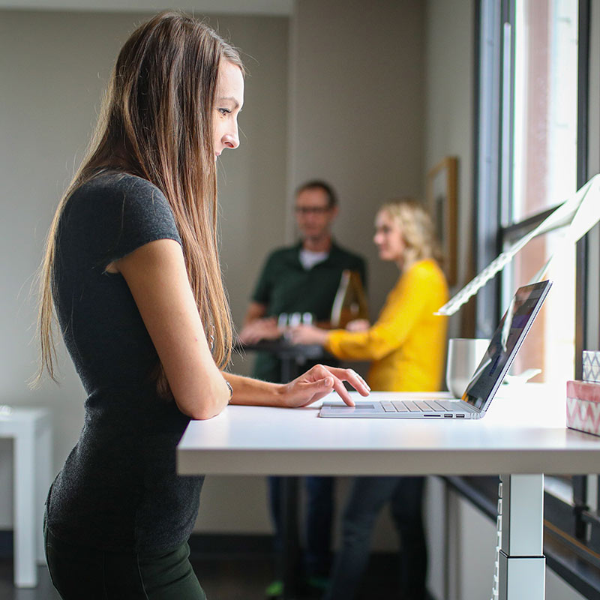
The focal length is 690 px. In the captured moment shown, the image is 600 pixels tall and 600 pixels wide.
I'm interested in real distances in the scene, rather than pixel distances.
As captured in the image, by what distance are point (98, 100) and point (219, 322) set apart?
3164mm

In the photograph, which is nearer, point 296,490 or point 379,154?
point 296,490

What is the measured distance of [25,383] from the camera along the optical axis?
3744 millimetres

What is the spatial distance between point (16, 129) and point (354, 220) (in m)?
1.91

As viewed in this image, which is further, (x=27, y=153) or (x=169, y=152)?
(x=27, y=153)

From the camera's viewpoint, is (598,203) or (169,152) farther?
(598,203)

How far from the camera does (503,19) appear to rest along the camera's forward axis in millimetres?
2490

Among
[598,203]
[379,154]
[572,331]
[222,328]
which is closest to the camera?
[222,328]

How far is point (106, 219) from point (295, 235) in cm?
271

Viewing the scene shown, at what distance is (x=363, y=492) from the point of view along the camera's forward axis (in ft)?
8.21

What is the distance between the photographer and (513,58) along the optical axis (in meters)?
2.46

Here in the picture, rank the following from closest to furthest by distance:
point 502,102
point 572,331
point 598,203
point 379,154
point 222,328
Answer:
point 222,328 → point 598,203 → point 572,331 → point 502,102 → point 379,154

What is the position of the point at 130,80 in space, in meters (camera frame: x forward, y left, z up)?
(1.00, 0.24, 0.32)

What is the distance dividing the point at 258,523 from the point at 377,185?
1.89m

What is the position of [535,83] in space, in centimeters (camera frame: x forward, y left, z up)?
(221, -75, 69)

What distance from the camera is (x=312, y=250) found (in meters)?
3.37

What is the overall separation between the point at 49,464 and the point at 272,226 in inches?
67.0

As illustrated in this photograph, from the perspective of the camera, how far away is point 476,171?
2.58 metres

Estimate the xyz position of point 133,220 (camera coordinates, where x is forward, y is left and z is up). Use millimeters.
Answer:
(867, 209, 100)

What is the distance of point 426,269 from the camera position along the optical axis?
2.56m

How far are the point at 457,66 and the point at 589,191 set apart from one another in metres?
1.79

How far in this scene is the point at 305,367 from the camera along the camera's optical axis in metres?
3.20

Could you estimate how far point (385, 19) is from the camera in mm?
3463
